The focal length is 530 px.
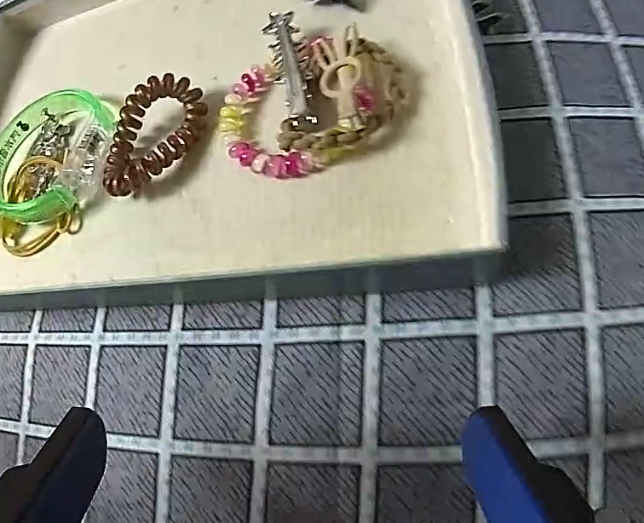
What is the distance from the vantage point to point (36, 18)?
296mm

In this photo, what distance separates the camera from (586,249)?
0.176m

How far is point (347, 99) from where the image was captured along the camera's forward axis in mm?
205

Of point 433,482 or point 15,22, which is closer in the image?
point 433,482

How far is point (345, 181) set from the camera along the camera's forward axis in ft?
0.673

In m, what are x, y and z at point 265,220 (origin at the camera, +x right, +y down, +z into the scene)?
(-0.022, -0.016, 0.208)

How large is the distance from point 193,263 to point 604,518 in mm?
175

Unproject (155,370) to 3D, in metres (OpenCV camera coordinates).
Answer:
(-0.066, 0.043, 0.198)

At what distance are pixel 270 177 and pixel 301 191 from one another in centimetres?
1.5

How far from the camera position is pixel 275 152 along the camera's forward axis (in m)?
0.216

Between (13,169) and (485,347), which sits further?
(13,169)

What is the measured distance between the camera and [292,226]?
0.204 meters

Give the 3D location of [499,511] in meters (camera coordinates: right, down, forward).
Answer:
(0.036, 0.049, 0.092)

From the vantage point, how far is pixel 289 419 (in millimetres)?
180

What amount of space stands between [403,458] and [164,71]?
0.215 metres

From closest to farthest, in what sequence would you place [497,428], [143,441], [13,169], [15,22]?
[497,428], [143,441], [13,169], [15,22]

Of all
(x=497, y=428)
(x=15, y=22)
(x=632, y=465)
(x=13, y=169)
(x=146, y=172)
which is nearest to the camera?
(x=497, y=428)

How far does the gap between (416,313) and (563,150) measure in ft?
0.293

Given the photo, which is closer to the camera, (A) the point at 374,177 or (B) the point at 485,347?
(B) the point at 485,347

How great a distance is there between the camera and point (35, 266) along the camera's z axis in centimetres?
23.1

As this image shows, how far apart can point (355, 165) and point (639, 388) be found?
13.7cm

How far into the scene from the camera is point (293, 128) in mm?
210

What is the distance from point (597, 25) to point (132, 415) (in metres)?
0.272
